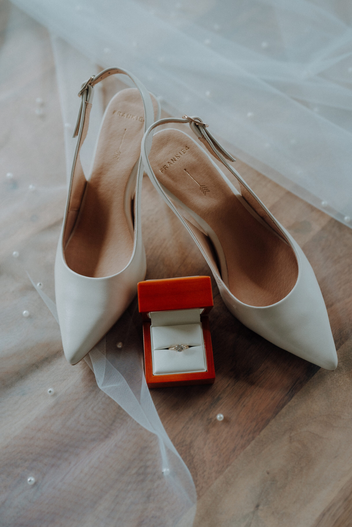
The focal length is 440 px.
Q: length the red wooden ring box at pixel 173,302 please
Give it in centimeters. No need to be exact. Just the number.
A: 8
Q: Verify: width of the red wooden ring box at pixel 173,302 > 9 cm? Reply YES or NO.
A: NO
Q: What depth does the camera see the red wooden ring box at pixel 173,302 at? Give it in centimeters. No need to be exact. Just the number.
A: 34
